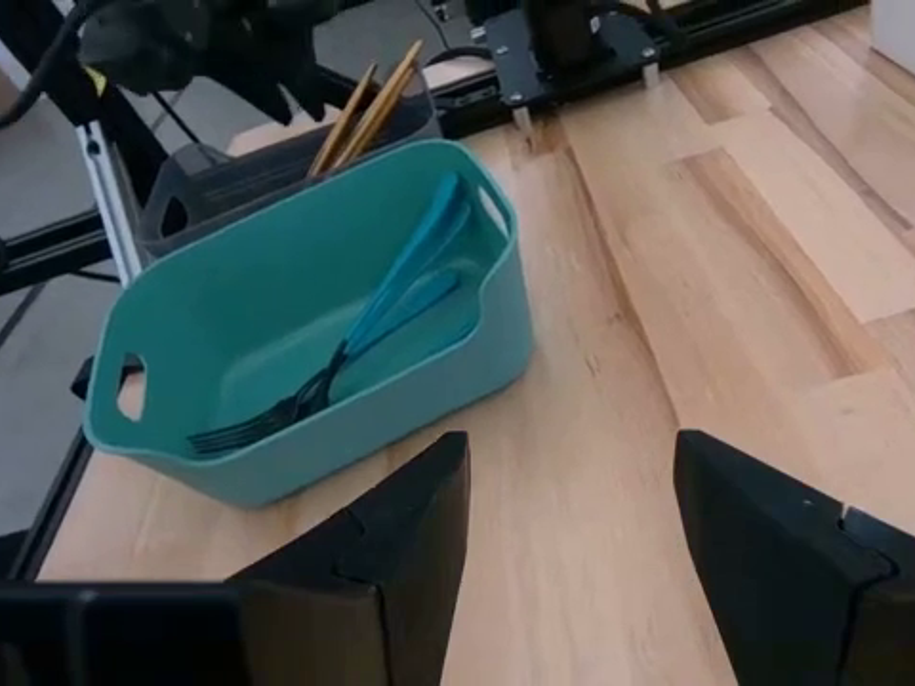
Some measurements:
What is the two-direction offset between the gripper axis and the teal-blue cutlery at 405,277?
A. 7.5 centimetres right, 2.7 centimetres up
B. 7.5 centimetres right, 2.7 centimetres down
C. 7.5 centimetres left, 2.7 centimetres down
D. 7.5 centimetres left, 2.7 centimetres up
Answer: C
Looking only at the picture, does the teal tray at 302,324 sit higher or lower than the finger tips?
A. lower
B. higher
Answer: B
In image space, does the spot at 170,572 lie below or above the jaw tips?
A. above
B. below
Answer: B
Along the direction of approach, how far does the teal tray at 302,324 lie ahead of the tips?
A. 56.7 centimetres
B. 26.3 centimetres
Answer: B
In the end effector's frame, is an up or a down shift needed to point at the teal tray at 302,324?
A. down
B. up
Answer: A
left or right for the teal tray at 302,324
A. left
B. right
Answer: A
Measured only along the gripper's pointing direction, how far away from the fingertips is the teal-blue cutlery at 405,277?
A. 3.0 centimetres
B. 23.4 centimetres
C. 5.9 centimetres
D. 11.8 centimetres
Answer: B
